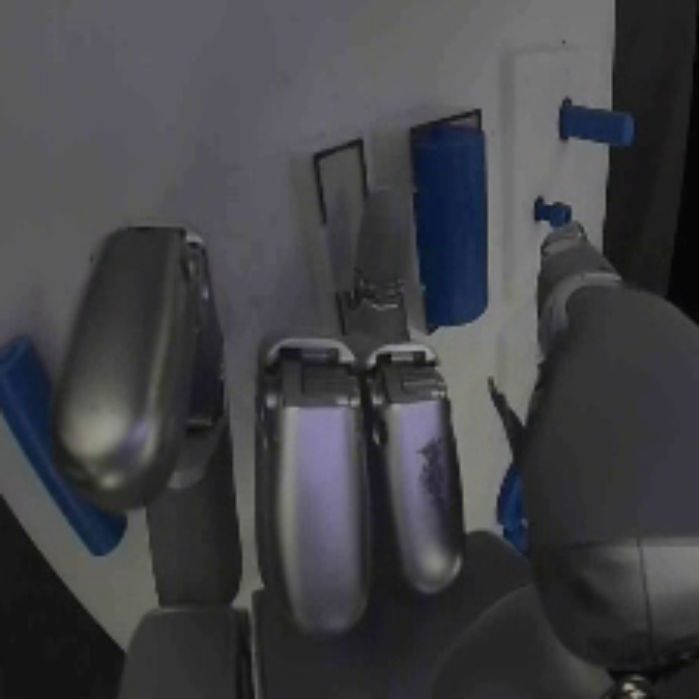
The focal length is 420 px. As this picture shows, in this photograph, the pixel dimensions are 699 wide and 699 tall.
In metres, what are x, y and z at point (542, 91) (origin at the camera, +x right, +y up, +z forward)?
(0.099, 0.111, 0.188)

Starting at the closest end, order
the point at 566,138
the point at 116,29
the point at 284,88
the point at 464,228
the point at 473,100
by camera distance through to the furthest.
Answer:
the point at 116,29 < the point at 284,88 < the point at 464,228 < the point at 473,100 < the point at 566,138

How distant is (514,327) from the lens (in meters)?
0.238

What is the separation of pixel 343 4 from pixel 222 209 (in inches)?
2.62

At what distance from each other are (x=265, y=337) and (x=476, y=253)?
8.0 centimetres

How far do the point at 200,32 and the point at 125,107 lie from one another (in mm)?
26

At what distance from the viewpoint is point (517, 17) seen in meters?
0.167

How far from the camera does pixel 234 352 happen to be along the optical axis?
0.448 feet

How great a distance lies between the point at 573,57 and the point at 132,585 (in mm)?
300

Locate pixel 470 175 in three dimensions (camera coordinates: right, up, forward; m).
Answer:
(0.041, 0.048, 0.134)

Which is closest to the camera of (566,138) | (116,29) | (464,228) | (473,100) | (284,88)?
(116,29)

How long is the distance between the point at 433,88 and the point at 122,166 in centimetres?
11.6

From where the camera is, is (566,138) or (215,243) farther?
(566,138)

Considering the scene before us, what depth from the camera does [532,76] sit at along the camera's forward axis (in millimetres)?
181

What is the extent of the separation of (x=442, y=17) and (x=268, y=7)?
2.97 inches

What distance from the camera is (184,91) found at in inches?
4.11

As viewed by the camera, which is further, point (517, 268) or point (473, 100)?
point (517, 268)

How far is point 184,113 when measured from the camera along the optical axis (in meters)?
0.106

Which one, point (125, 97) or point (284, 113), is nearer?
point (125, 97)

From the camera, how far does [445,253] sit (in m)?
0.146

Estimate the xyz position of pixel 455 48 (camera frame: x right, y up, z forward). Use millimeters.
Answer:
(40, 101, 151)

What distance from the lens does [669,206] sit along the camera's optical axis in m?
0.452

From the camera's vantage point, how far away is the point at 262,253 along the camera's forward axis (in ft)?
0.437
